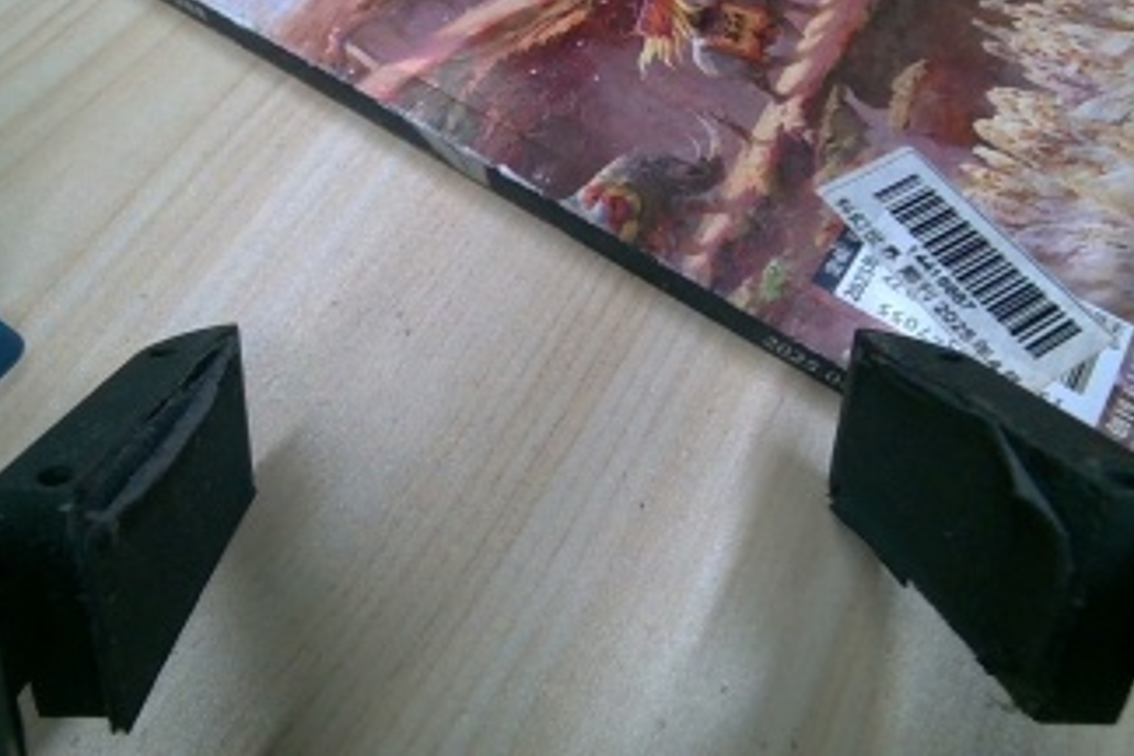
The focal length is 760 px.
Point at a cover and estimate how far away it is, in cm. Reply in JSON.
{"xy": [859, 117], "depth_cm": 14.3}
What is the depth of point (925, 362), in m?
0.09
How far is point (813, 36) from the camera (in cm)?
15.2
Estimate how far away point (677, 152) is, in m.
0.14
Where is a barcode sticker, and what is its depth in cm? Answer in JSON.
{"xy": [1002, 309], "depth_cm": 12.5}
